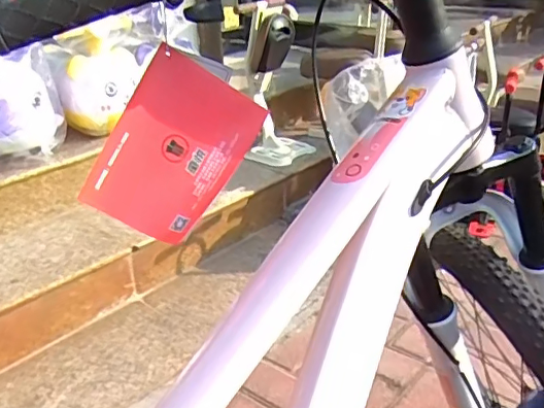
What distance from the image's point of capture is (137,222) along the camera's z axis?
44.6cm

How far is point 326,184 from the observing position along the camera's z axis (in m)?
0.406

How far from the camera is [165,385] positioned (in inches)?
47.42

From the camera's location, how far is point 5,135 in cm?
132.6

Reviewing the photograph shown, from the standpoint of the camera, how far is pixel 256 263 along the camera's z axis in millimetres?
1593

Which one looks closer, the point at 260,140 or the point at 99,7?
the point at 99,7

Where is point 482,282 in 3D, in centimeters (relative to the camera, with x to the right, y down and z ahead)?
(20.8, 7.8, 56.9)

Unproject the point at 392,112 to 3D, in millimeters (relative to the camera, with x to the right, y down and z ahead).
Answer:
(91, -69, 436)

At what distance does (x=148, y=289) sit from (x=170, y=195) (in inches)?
41.56

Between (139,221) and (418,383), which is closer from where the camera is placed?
(139,221)

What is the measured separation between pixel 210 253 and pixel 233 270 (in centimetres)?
9.5

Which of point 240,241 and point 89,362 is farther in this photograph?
point 240,241

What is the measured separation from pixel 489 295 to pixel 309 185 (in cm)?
124.5

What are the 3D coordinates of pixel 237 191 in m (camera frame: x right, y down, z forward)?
(-0.099, -0.037, 1.651)

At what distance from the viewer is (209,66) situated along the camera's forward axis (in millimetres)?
445

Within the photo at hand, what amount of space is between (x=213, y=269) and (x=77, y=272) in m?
0.395

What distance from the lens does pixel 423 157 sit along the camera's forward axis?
0.435 meters

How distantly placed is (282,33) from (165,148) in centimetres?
125.3

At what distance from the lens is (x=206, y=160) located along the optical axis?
0.462 metres

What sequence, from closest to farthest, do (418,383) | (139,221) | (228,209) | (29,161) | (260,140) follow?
(139,221) → (418,383) → (29,161) → (228,209) → (260,140)

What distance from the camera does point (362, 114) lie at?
1.583m

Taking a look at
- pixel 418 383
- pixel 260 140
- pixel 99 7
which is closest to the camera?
pixel 99 7

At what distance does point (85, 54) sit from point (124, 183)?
1.253 metres
